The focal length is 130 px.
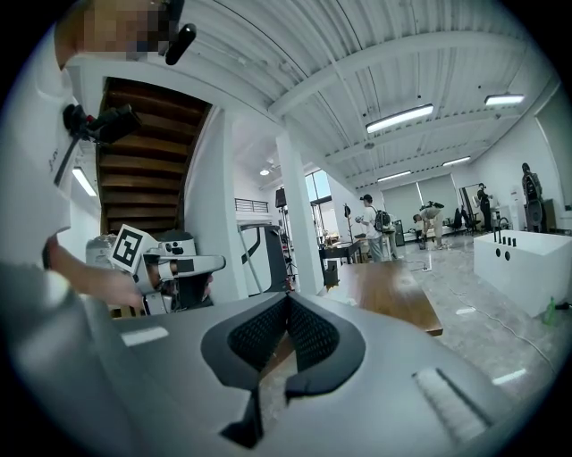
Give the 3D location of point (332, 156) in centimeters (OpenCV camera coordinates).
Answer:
(104.7, -161.6, 282.7)

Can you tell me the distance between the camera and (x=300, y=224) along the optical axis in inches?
62.68

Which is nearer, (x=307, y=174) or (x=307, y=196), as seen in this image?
(x=307, y=196)

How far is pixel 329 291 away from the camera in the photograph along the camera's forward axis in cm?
78.9

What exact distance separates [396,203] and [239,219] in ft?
24.02

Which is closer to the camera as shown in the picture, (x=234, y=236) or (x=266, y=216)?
(x=234, y=236)

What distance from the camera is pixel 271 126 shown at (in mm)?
1573

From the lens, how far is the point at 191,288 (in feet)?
0.65

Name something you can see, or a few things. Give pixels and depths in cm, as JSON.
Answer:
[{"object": "table", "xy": [394, 295], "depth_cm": 52.7}]

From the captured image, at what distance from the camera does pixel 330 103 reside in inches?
58.99

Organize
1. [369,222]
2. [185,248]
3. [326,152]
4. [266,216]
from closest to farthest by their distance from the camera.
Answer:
[185,248]
[369,222]
[326,152]
[266,216]

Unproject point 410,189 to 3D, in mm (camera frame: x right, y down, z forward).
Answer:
(4707, -1409, 4001)

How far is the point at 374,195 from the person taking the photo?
4.93 m

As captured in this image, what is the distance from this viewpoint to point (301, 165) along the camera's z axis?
5.791 ft

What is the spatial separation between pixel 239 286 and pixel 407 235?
5.91 metres

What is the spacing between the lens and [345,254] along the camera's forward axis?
1788 millimetres

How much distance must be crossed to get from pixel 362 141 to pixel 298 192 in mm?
2164

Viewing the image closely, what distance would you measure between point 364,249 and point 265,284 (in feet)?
12.88
